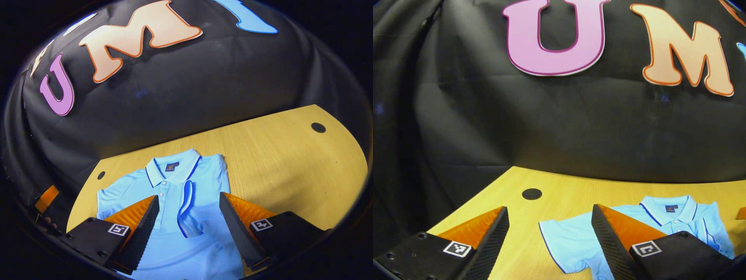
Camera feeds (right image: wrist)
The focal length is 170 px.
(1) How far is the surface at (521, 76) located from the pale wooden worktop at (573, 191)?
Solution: 36 centimetres.
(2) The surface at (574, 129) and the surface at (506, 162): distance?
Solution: 26 centimetres.
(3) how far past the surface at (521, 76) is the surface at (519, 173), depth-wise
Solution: 10 centimetres.
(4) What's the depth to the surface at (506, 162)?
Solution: 51 centimetres.
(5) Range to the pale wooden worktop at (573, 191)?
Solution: 41 centimetres.
